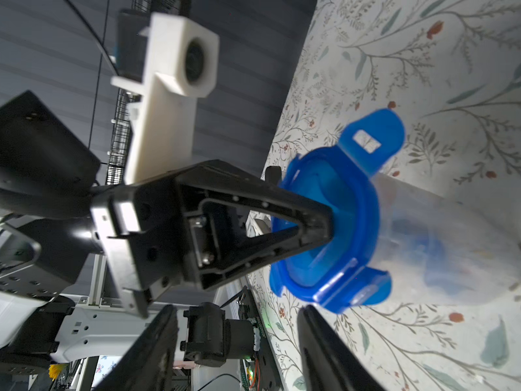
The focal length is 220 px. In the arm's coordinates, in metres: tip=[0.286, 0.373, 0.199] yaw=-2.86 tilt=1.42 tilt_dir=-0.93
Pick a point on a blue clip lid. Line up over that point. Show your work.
Blue clip lid: pixel (327, 276)
Where the gripper would land: (495, 351)
Error right in the picture ≈ 0.015 m (measured parallel to the ground, though from here the point appears left of the landing spot)
Error up in the picture ≈ 0.017 m
Picture right, in the arm's axes = (cos(yaw), sin(yaw)) = (cos(-2.86), sin(-2.86)) = (-0.961, -0.278)
Picture up, in the arm's axes = (-sin(yaw), cos(yaw)) = (0.278, -0.961)
Move = error right * picture right + error up * picture up = 0.015 * (-0.961, -0.278) + 0.017 * (0.278, -0.961) = (-0.010, -0.021) m
Goal = tip + move = (0.286, 0.373) + (-0.010, -0.021) = (0.276, 0.352) m
Distance to move = sqrt((-0.010)^2 + (-0.021)^2) = 0.023 m
Already lined up (within 0.02 m)? 0.023 >= 0.02, so no
